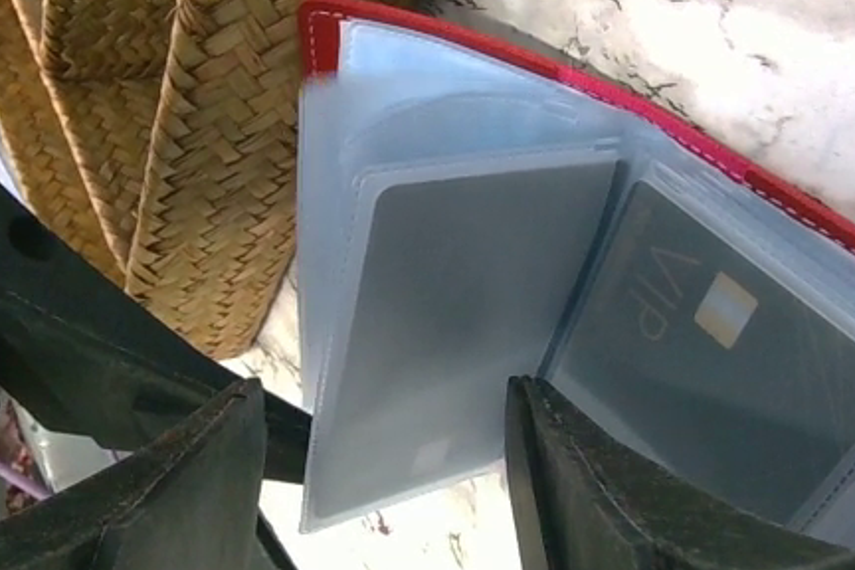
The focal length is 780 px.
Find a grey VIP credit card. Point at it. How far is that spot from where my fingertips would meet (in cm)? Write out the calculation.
Where the fingertips would meet: at (389, 394), depth: about 14.9 cm
Grey VIP credit card: at (745, 390), depth: about 12.7 cm
Forward = object depth - fingertip depth = 12.7 - 14.9 = -2.2 cm
Right of the fingertips: about 5.9 cm
Down from the fingertips: about -0.3 cm
Total distance = sqrt(forward^2 + right^2 + down^2) = sqrt((-2.2)^2 + 5.9^2 + (-0.3)^2) = 6.3 cm
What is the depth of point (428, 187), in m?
0.12
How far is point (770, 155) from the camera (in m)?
0.13
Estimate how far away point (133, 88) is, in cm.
27.8
